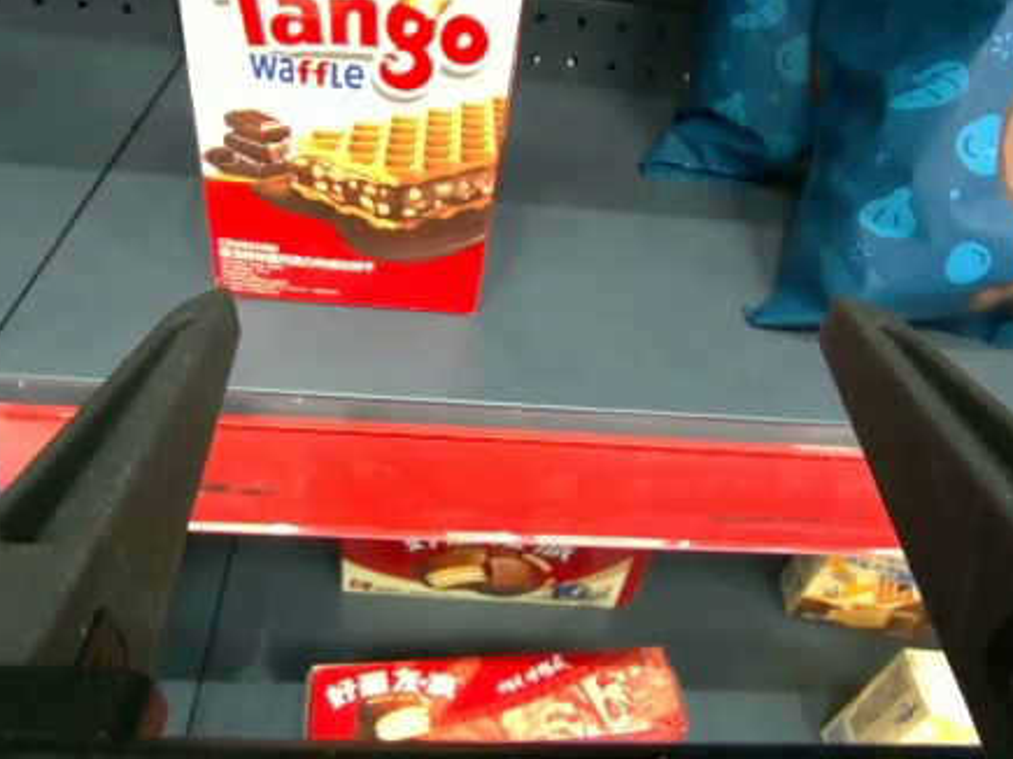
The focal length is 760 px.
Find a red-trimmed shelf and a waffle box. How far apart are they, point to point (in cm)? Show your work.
Red-trimmed shelf: at (436, 480), depth ≈ 27.8 cm
Waffle box: at (350, 119), depth ≈ 26.6 cm
Offset in the image plane ≈ 13.2 cm
Depth offset = 27.8 − 26.6 = 1.2 cm
Total distance = √(offset in the image plane² + depth offset²) = √(13.2² + 1.2²) = 13.3 cm
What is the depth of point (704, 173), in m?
0.428
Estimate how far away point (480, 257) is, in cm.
30.0
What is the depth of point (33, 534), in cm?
7.8
